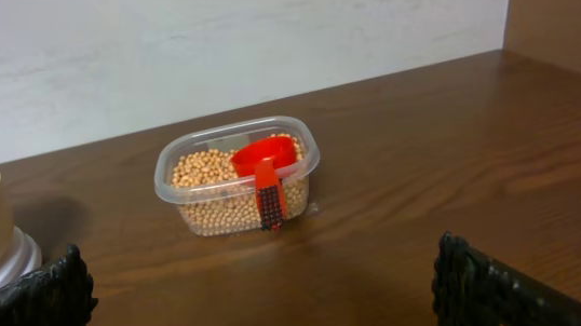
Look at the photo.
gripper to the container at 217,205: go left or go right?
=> Left
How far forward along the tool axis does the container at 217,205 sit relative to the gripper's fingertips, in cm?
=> 20.3 cm
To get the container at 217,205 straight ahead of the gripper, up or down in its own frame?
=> Down
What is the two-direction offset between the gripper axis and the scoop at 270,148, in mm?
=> Right by 16 mm, down by 76 mm
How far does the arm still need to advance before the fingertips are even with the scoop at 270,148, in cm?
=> 26.3 cm
